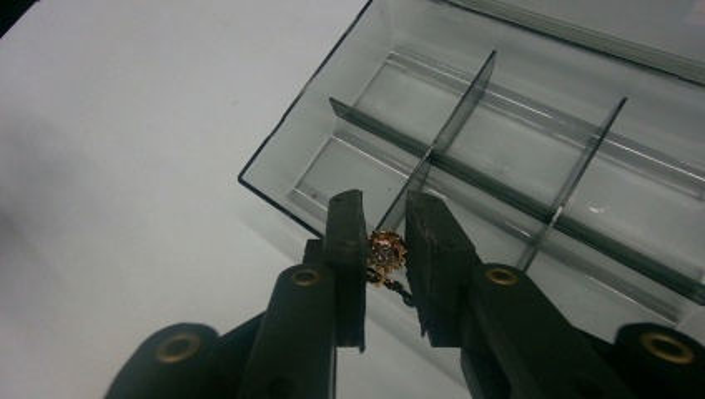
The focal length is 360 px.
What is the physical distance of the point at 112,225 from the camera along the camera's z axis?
0.745ft

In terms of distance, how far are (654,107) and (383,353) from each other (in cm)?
16.8

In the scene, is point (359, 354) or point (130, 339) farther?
point (130, 339)

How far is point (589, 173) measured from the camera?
16.3 cm

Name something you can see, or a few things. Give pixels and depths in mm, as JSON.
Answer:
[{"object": "divided box", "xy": [534, 125], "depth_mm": 177}]

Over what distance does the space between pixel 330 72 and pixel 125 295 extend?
0.565 ft

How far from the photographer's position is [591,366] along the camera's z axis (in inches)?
1.85

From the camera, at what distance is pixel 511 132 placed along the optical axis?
0.179 metres

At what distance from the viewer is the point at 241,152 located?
0.219m

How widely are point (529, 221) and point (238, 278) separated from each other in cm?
14.9

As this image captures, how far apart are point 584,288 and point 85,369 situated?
0.259 m

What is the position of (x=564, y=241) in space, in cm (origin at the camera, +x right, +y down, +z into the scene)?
(9.4, 1.8, 15.7)

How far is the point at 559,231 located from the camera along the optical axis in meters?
0.159

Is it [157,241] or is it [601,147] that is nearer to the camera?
[601,147]

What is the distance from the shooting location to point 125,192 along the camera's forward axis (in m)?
0.232

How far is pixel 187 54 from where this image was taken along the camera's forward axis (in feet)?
0.840

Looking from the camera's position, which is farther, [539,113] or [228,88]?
[228,88]

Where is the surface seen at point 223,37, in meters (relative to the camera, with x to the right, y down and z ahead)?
(-0.089, -0.114, 0.252)
